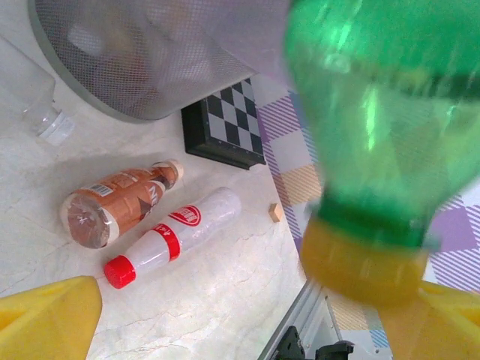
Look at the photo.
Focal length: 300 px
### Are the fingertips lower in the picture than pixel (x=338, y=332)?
No.

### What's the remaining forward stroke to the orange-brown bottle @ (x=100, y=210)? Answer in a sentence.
Looking down the gripper's axis, the fingertips are behind the orange-brown bottle @ (x=100, y=210) by 5.8 inches.

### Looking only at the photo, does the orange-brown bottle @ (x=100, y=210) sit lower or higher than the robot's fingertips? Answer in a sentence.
In the photo, the orange-brown bottle @ (x=100, y=210) appears higher than the robot's fingertips.

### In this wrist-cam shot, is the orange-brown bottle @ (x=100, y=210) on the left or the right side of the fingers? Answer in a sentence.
To grasp the orange-brown bottle @ (x=100, y=210), the jaws have to slide left.

